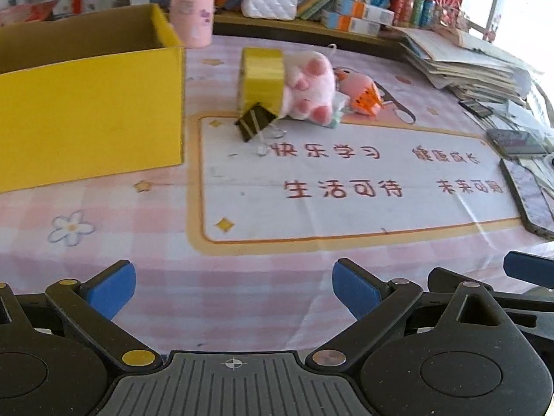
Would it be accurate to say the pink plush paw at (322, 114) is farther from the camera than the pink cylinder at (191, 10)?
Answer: no
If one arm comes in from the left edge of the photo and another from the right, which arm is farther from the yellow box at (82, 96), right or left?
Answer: right
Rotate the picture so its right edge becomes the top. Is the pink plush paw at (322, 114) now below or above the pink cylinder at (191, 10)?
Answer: above
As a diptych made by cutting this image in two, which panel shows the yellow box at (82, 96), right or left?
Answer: left
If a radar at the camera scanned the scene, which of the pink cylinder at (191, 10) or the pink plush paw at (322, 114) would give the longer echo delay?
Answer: the pink cylinder
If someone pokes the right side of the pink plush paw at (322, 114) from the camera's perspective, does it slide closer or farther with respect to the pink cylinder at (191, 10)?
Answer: closer
